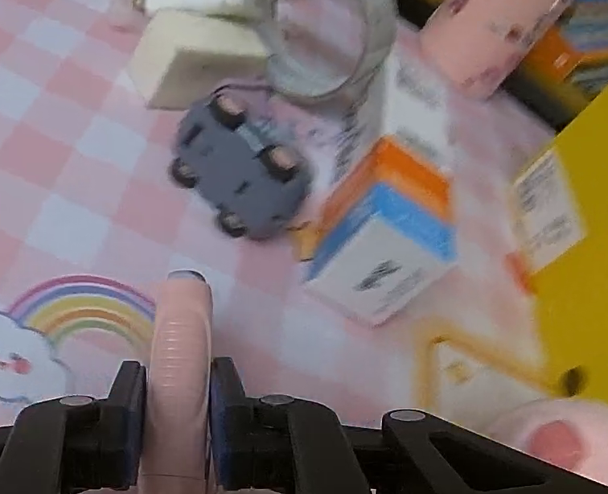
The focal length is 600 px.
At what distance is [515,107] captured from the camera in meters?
0.57

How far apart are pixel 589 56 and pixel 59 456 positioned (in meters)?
0.70

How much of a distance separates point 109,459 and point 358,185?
7.45 inches

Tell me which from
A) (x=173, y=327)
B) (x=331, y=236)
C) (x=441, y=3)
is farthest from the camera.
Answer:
(x=441, y=3)

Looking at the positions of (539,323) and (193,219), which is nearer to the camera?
(193,219)

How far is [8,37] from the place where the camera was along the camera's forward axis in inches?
9.70

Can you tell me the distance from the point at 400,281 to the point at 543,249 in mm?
182

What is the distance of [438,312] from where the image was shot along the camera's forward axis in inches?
12.06

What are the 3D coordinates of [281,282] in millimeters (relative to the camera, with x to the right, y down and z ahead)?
(-9, 15, 255)

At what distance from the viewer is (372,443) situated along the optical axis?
0.10 m

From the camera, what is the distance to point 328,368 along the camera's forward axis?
0.795 feet

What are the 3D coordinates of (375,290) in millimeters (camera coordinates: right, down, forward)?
(30, 18, 253)

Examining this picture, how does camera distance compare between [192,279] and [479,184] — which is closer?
[192,279]

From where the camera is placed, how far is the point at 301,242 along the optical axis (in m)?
0.28

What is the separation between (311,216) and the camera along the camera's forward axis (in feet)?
0.95

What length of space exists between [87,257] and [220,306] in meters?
0.06

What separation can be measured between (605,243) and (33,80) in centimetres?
32.5

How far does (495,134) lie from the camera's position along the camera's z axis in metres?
0.49

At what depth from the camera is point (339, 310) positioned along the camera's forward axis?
0.27 metres

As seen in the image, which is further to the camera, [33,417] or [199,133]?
[199,133]

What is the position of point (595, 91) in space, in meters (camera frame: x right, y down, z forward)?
(0.363, -0.181, 0.656)

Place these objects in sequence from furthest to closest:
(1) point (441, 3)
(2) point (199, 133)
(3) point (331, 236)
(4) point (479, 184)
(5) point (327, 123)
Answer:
(1) point (441, 3) → (4) point (479, 184) → (5) point (327, 123) → (3) point (331, 236) → (2) point (199, 133)

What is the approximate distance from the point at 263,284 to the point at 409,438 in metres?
0.16
